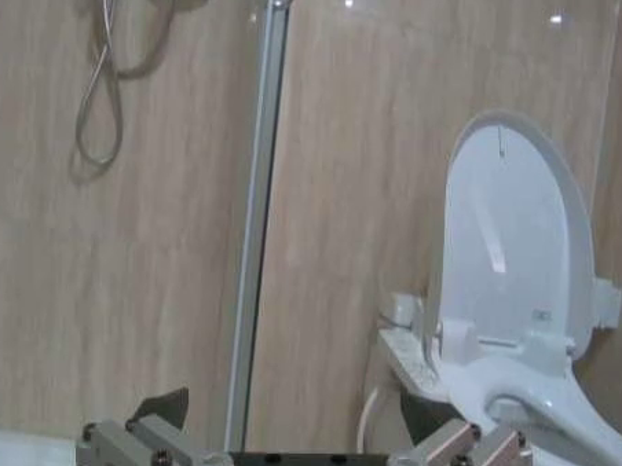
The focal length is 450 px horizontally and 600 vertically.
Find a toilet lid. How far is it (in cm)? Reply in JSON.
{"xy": [516, 271], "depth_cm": 114.5}
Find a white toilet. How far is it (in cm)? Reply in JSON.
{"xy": [509, 312], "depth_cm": 113.2}
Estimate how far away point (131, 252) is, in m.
1.279
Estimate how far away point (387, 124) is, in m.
1.391
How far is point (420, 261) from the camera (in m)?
1.405
